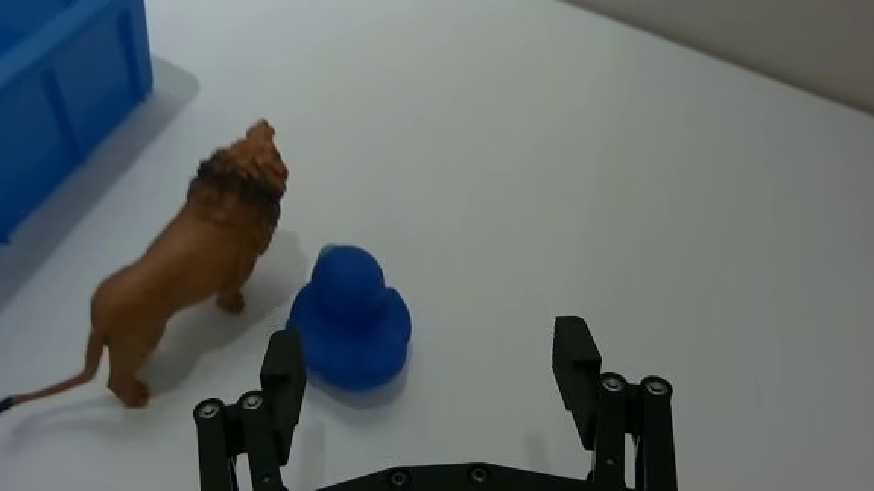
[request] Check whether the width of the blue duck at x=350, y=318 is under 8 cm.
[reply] yes
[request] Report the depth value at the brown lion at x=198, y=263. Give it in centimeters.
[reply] 20.3 cm
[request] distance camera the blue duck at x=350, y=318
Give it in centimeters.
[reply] 21.9 cm
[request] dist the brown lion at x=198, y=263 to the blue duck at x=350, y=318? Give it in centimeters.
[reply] 5.7 cm
